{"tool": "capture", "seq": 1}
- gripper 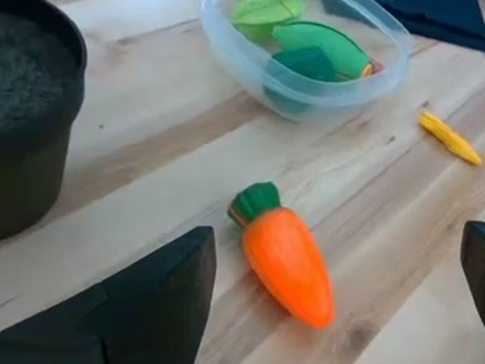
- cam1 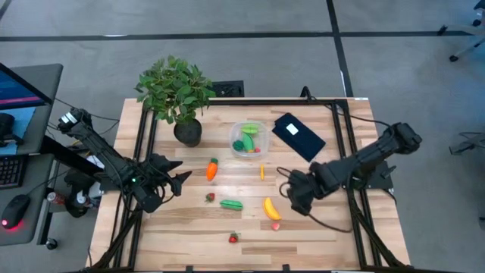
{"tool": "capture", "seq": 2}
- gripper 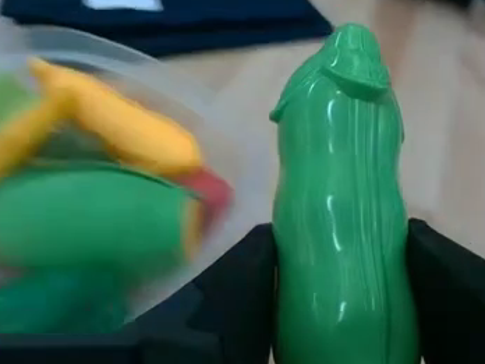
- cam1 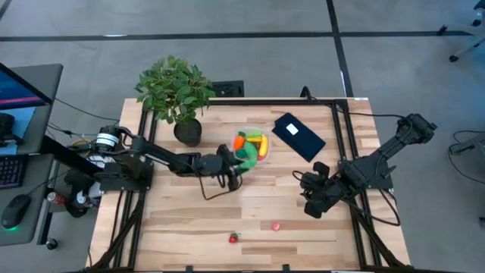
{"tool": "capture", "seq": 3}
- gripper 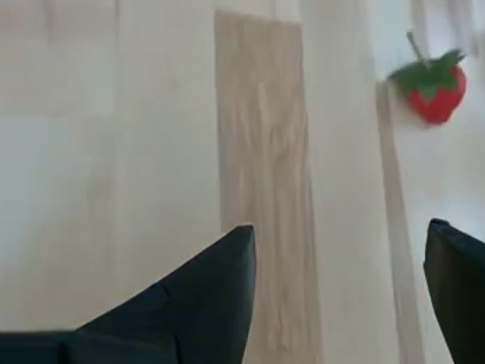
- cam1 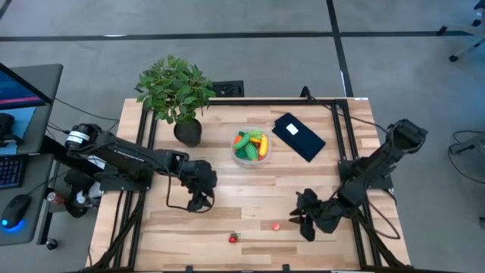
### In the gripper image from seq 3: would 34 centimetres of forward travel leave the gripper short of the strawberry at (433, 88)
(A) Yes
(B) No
(B) No

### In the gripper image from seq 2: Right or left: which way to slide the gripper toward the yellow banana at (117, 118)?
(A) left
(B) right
(A) left

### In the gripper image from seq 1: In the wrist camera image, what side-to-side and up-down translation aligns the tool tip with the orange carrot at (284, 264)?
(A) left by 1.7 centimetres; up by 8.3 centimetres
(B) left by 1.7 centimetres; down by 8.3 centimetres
(B) left by 1.7 centimetres; down by 8.3 centimetres

